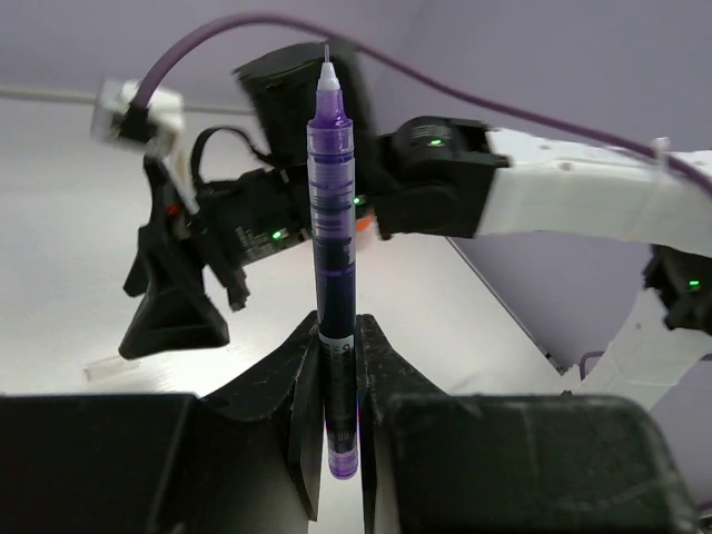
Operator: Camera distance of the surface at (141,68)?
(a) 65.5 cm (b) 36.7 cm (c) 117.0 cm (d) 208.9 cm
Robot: a
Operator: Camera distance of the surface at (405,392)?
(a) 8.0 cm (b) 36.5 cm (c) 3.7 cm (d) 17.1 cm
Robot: a
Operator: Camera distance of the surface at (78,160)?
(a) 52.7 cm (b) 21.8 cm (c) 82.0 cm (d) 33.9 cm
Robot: a
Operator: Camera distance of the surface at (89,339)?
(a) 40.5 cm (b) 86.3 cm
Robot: a
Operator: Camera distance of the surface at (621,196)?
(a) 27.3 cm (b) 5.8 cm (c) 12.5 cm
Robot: a
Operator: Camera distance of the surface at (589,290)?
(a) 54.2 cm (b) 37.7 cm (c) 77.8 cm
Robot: c
